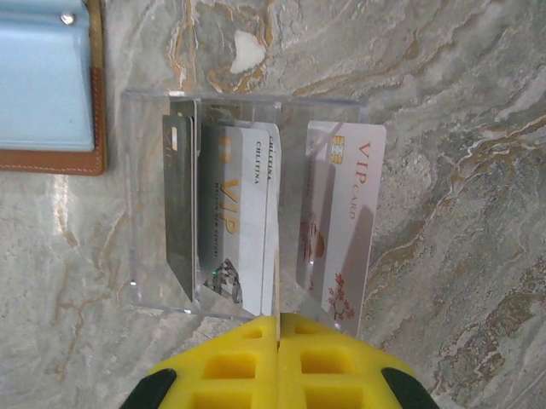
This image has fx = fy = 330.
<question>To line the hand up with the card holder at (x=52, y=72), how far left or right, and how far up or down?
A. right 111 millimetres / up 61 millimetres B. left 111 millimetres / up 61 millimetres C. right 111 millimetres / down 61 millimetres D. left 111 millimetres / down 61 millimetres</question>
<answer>B</answer>
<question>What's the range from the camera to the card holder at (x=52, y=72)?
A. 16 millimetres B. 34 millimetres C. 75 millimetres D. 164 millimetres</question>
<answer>D</answer>
